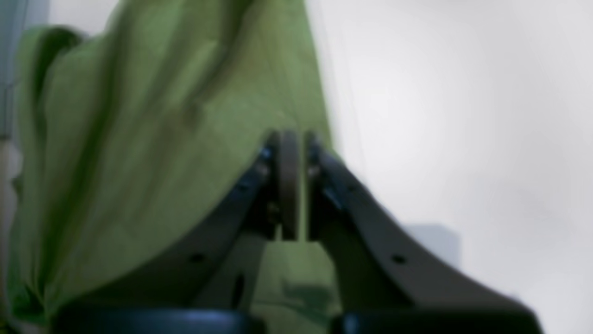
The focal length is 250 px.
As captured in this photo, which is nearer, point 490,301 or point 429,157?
point 490,301

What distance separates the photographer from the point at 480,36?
0.19 metres

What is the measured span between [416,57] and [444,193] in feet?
0.36

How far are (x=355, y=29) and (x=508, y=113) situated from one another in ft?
0.45

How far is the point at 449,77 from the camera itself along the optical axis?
0.19 meters

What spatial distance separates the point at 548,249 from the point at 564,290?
0.03 m

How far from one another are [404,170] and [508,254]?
3.56 inches

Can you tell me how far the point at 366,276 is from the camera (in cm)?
6.2

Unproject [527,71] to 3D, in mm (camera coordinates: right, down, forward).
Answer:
(162, -68, 176)

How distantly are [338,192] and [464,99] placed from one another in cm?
16.7

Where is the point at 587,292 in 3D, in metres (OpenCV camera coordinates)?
(0.191, 0.082, 0.162)

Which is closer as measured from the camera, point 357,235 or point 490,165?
point 357,235

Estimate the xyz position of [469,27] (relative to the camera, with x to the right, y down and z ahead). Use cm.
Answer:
(12.9, -10.5, 18.9)

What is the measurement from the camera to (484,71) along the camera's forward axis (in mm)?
185

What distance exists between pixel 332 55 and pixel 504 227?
187 mm

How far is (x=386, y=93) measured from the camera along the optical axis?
0.21m

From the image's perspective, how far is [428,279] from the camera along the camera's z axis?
0.05m

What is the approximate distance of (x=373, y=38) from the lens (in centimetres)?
21.4

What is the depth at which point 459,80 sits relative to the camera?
19.1 centimetres

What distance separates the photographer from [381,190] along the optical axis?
210mm

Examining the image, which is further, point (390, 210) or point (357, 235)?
point (390, 210)
